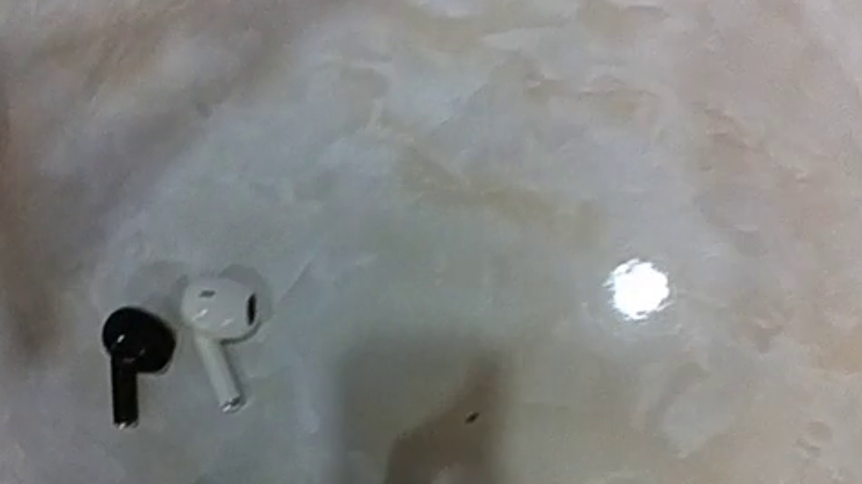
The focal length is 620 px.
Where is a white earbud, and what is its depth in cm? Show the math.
Location: (218, 307)
Edge pixels: (220, 278), (220, 405)
Size in the image = 405 − 278 = 127 px
True size ≈ 3.0 cm
Depth = focal length × true size / size in the image = 620 × 3.0 / 127 = 14.6 cm
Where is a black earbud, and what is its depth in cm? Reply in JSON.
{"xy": [138, 339], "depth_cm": 14.3}
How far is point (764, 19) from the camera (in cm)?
12.7
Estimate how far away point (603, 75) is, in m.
0.134
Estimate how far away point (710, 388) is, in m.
0.125
